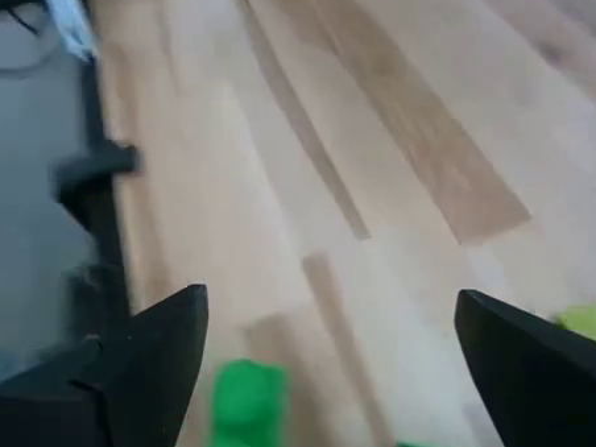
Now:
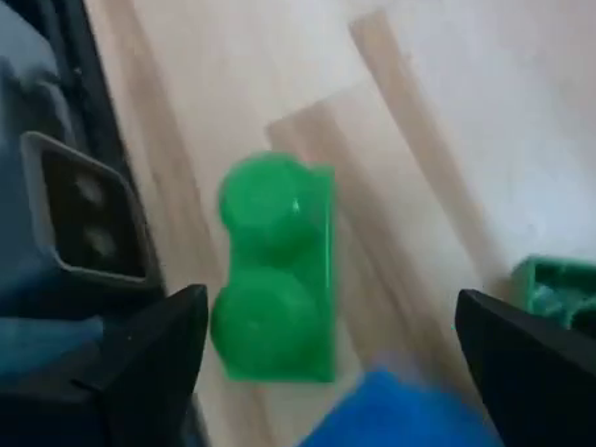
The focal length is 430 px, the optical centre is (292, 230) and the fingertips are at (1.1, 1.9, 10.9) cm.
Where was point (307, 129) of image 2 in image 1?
[269, 334]
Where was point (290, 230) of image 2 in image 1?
[256, 415]
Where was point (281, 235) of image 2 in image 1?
[249, 418]
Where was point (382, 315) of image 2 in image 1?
out of view
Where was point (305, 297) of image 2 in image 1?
out of view
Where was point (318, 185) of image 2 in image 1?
[276, 383]
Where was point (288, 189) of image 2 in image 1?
[257, 386]
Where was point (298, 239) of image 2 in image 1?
[259, 421]
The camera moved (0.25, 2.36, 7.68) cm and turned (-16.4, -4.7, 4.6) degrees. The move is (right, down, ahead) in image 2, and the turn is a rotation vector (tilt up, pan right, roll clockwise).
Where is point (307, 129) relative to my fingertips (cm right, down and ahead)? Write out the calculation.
Match in image 1: (269, 334)
Lens distortion: small
Without the rotation = (269, 334) rotated by (16.4, 4.7, -4.6) degrees = (308, 209)
Shift in y = 209 − 129 = 80 px
Pixels from centre = 209 − 230 = -21 px
Depth = (focal length × move down − pixels from centre × move ahead) / shift = (430 × 2.36 − (-21) × 7.68) / 80 = (1014.8 − (-161.28)) / 80 = 1176.08 / 80 = 14.7 cm
Right of the camera = (x − centre x) × depth / focal length = (307 − 292) × 14.7 / 430 = 0.5 cm
Down from the camera = (y − centre y) × depth / focal length = (129 − 230) × 14.7 / 430 = -3.5 cm
Offset = (right, down, depth) − fingertips = (0.5, -3.5, 14.7) − (1.1, 1.9, 10.9) = (-0.6, -5.4, 3.8) cm
Between the fingers? no
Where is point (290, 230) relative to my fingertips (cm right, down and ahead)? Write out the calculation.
Match in image 1: (256, 415)
Lens distortion: small
Without the rotation = (256, 415) rotated by (16.4, 4.7, -4.6) degrees = (302, 282)
Shift in y = 282 − 230 = 52 px
Pixels from centre = 282 − 230 = 52 px
Depth = (focal length × move down − pixels from centre × move ahead) / shift = (430 × 2.36 − 52 × 7.68) / 52 = (1014.8 − 399.36) / 52 = 615.44 / 52 = 11.8 cm
Right of the camera = (x − centre x) × depth / focal length = (290 − 292) × 11.8 / 430 = -0.1 cm
Down from the camera = (y − centre y) × depth / focal length = (230 − 230) × 11.8 / 430 = 0.0 cm
Offset = (right, down, depth) − fingertips = (-0.1, 0.0, 11.8) − (1.1, 1.9, 10.9) = (-1.2, -1.9, 0.9) cm
Between the fingers? maybe
